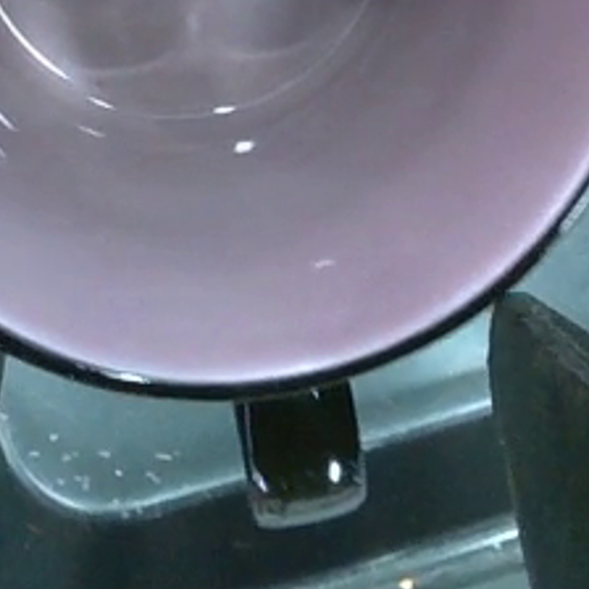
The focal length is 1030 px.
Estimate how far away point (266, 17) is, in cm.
17.5
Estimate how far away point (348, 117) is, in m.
0.157
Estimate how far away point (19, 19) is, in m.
0.167
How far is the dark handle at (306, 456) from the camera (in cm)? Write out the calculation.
Physical span ≈ 1.4 cm
Edge pixels: (246, 467), (357, 447)
Span in the image = √((357 − 246)² + (467 − 447)²) = 113 px
Distance from the camera = focal length × physical span ÷ span in the image = 1030 × 1.4 ÷ 113 = 12.8 cm
